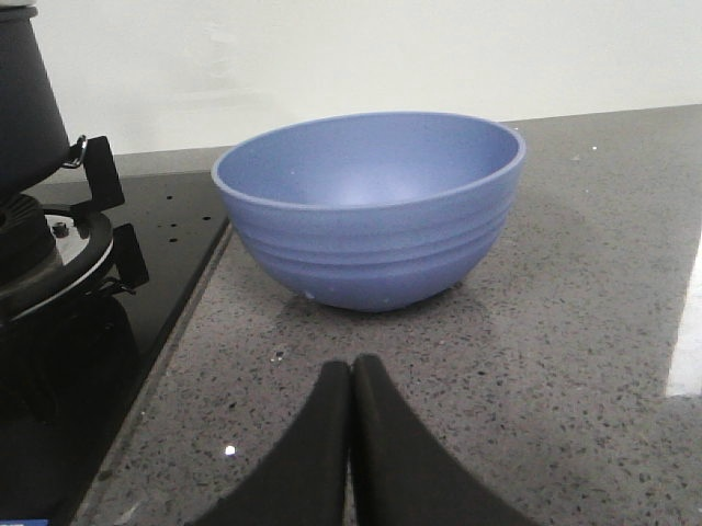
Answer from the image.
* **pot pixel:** (22,99)
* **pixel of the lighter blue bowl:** (366,208)
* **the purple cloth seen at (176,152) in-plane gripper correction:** not in the image
